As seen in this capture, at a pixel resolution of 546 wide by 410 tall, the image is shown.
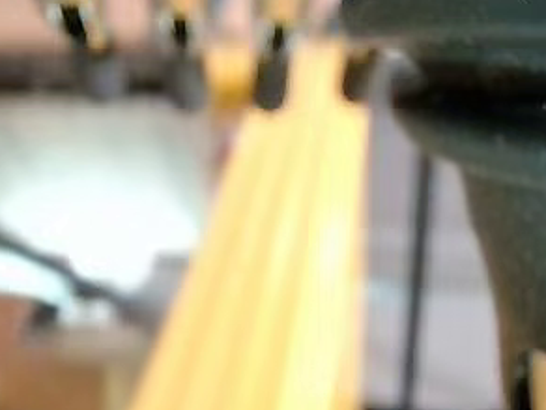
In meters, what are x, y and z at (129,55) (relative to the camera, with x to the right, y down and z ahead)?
(-0.085, -0.089, 0.328)

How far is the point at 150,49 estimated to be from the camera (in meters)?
0.328

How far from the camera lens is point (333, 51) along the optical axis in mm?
302

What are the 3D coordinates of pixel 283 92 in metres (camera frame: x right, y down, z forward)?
(0.003, -0.036, 0.184)

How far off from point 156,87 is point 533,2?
30.0 cm

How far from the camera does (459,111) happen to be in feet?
0.217

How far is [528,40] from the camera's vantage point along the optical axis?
0.056m

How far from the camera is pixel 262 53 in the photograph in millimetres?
171

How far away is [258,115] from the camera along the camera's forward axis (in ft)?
0.860

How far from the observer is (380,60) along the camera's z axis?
14.8 centimetres

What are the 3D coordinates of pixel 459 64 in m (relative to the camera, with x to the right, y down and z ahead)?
(0.020, -0.015, 0.065)

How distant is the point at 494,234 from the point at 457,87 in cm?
1.8

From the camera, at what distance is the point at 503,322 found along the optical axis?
0.255 ft

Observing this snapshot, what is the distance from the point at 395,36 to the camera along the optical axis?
0.224 feet
